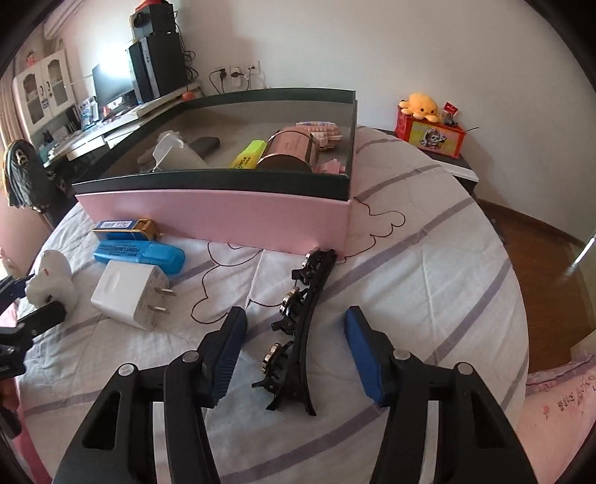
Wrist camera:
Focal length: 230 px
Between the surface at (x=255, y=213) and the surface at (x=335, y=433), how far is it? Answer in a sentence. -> The distance separating the surface at (x=335, y=433) and the surface at (x=255, y=213) is roughly 12.2 centimeters.
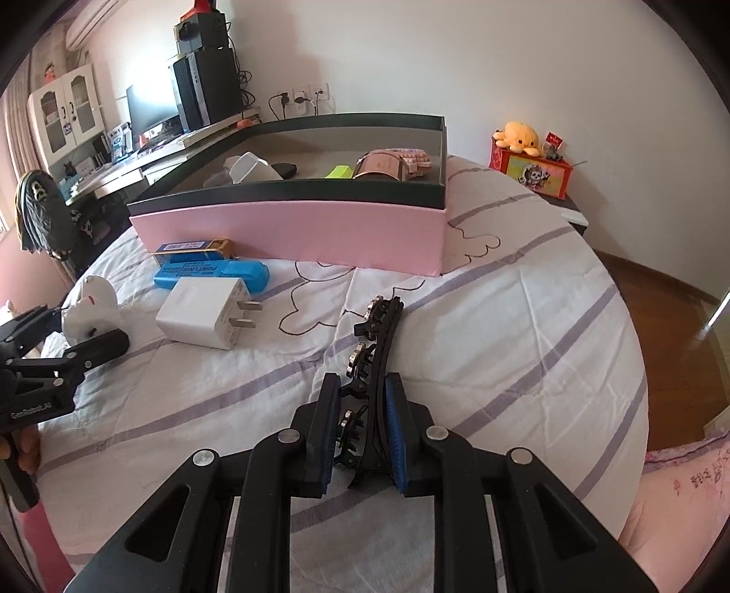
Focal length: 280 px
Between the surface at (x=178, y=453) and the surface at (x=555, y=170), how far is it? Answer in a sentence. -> The distance separating the surface at (x=555, y=170) and the surface at (x=178, y=453) is roughly 128.7 centimeters.
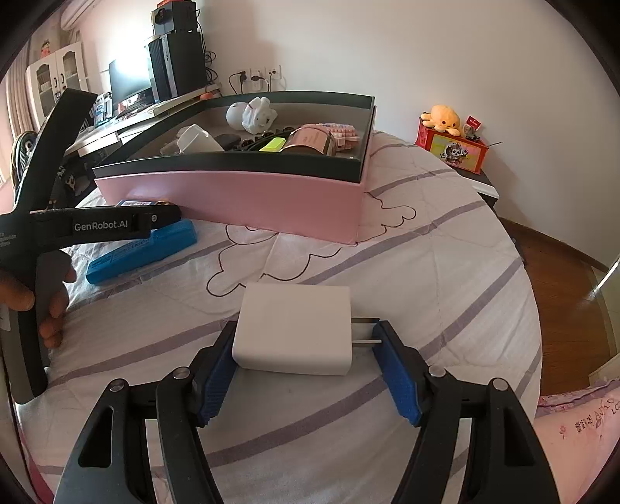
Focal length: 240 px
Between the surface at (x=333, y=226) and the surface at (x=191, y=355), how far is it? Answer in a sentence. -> The distance separating the surface at (x=191, y=355) and the surface at (x=333, y=226) is roughly 11.2 centimeters.
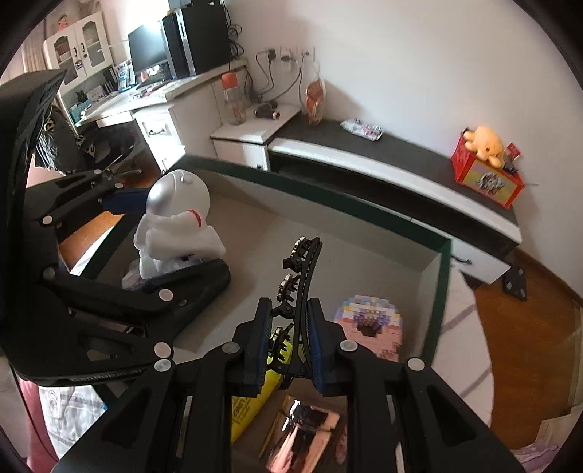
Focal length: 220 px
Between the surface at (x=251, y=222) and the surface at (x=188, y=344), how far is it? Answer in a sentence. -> The distance separating the surface at (x=188, y=344) and the surface at (x=251, y=222) is roughly 13.5 centimeters.
